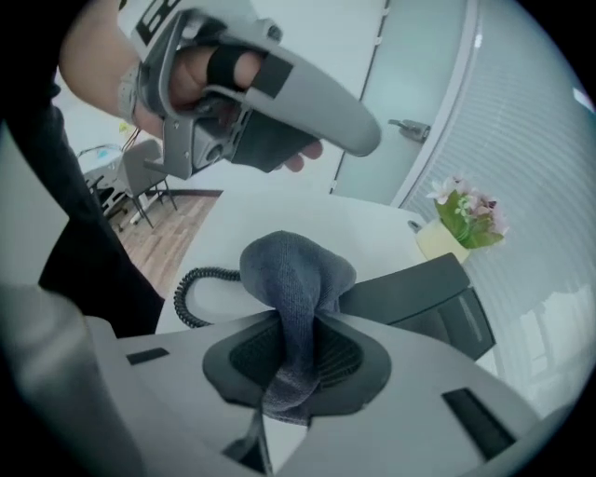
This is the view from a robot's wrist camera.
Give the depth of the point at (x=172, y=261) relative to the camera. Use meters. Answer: 0.955
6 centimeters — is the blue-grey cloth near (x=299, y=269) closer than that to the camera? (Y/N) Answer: N
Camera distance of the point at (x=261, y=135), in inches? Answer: 3.8
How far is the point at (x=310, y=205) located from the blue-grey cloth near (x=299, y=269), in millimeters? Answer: 228
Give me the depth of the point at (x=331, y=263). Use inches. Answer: 4.3
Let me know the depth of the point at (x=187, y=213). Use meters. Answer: 1.356
